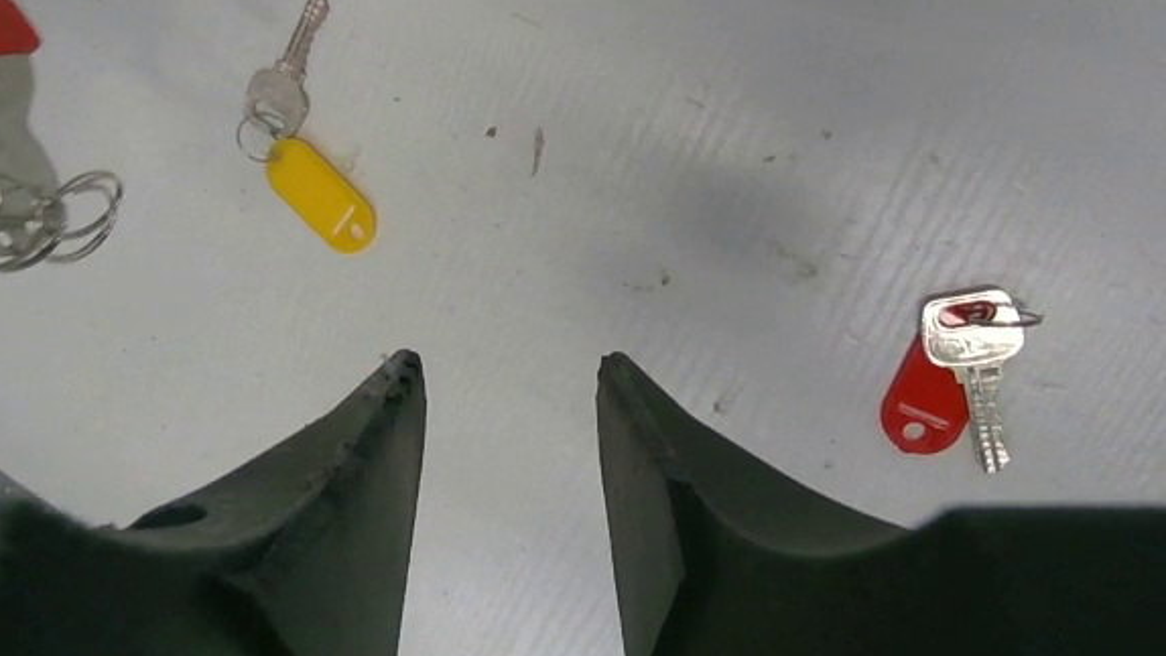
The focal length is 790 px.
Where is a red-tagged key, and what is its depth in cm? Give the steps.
Pixel: (925, 411)
Edge pixels: (905, 452), (946, 370)
Apparent size = sqrt((946 - 905)^2 + (452 - 370)^2) = 92 px
Real size: about 2.7 cm
Distance from the camera = focal length * real size / apparent size = 790 * 2.7 / 92 = 23.2 cm
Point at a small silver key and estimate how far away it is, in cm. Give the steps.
Pixel: (974, 350)
Edge pixels: (964, 292), (999, 467)
Apparent size = sqrt((999 - 964)^2 + (467 - 292)^2) = 178 px
Real size: about 5.2 cm
Distance from the camera = focal length * real size / apparent size = 790 * 5.2 / 178 = 23.1 cm
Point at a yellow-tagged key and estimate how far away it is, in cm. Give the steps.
Pixel: (305, 179)
Edge pixels: (273, 148), (367, 242)
Apparent size = sqrt((367 - 273)^2 + (242 - 148)^2) = 133 px
Real size: about 4.8 cm
Distance from the camera = focal length * real size / apparent size = 790 * 4.8 / 133 = 28.5 cm
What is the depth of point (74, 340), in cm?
32.6
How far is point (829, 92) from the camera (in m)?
0.221
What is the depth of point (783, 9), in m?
0.222
